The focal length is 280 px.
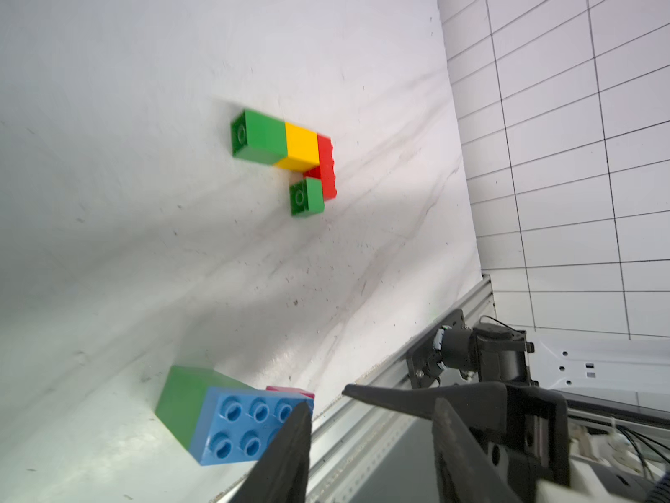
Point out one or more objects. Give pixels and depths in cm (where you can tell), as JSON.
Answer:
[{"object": "rail", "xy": [462, 304], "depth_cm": 57.5}, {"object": "pink brick", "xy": [290, 390]}, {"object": "green block", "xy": [186, 403], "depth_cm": 18.8}]

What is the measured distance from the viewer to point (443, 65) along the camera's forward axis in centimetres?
60.9

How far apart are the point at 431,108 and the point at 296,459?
0.612m

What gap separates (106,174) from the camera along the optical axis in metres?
0.206

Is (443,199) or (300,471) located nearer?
(300,471)

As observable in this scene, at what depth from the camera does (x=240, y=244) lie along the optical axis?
26.5 centimetres

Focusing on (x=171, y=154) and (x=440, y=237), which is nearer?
(x=171, y=154)

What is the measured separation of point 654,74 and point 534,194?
0.795 ft

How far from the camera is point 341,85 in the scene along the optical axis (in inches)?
14.72

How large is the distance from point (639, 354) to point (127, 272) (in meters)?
0.516

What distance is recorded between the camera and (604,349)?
32.1cm

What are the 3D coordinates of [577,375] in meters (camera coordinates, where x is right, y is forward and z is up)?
(0.313, 0.336, -0.150)

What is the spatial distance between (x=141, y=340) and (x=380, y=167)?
0.344m

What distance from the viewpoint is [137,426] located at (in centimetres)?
20.6

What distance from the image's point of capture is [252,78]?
286mm

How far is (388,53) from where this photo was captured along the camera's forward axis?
457 millimetres

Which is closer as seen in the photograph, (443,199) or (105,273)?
(105,273)

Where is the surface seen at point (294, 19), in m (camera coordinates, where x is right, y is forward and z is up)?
(-0.044, 0.326, 0.245)
